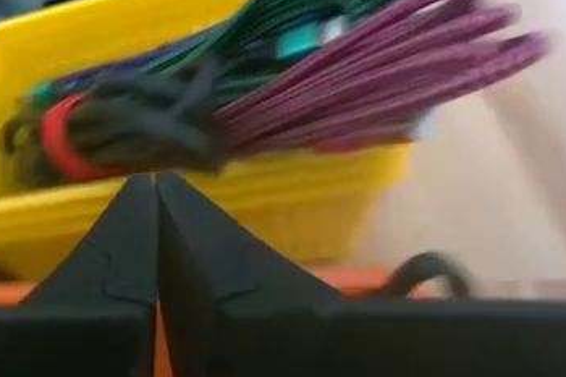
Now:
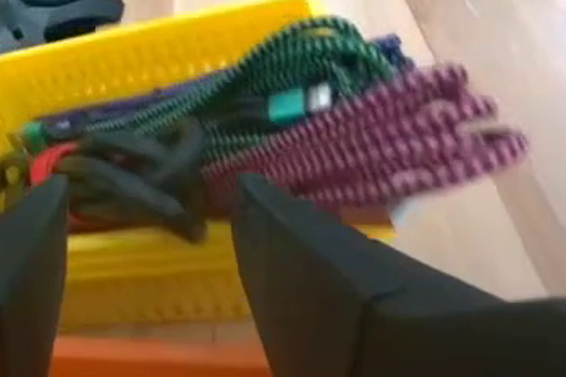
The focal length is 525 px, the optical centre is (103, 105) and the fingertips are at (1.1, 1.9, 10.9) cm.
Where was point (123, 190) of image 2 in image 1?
[141, 126]
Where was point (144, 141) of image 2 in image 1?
[158, 80]
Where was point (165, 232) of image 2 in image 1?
[185, 168]
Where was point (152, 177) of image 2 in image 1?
[172, 110]
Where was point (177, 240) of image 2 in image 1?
[196, 174]
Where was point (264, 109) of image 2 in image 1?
[273, 50]
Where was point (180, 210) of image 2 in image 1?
[201, 139]
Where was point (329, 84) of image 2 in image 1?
[341, 17]
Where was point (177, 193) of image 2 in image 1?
[198, 122]
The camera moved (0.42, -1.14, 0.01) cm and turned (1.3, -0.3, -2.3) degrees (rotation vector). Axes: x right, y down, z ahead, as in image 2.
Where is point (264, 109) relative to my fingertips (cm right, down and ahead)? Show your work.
Match in image 1: (273, 50)
Lens distortion: small
Corrected for the turn = (273, 50) rotated by (-1.3, 0.3, 2.3) degrees = (278, 69)
Disparity in y = 69 - 109 = -40 px
Pixels from centre = 69 - 105 = -36 px
Depth = (focal length · move down - pixels from centre · move ahead) / disparity = (525 · (-1.14) - (-36) · 0.01) / (-40) = (-598.5 - (-0.36)) / (-40) = -598.14 / (-40) = 15.0 cm
Right of the camera = (x - centre x) · depth / focal length = (264 - 103) · 15.0 / 525 = 4.6 cm
Down from the camera = (y - centre y) · depth / focal length = (109 - 105) · 15.0 / 525 = 0.1 cm
From the fingertips = (right, down, depth) - fingertips = (4.6, 0.1, 15.0) - (1.1, 1.9, 10.9) = (3.5, -1.8, 4.1) cm
Between the fingers? no
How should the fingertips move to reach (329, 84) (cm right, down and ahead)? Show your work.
Match in image 1: (341, 17)
Lens distortion: small
Corrected for the turn = (341, 17) rotated by (-1.3, 0.3, 2.3) degrees = (347, 39)
Disparity in y = 39 - 84 = -45 px
Pixels from centre = 39 - 105 = -66 px
Depth = (focal length · move down - pixels from centre · move ahead) / disparity = (525 · (-1.14) - (-66) · 0.01) / (-45) = (-598.5 - (-0.66)) / (-45) = -597.84 / (-45) = 13.3 cm
Right of the camera = (x - centre x) · depth / focal length = (329 - 103) · 13.3 / 525 = 5.7 cm
Down from the camera = (y - centre y) · depth / focal length = (84 - 105) · 13.3 / 525 = -0.5 cm
From the fingertips = (right, down, depth) - fingertips = (5.7, -0.5, 13.3) - (1.1, 1.9, 10.9) = (4.6, -2.4, 2.4) cm
Between the fingers? no
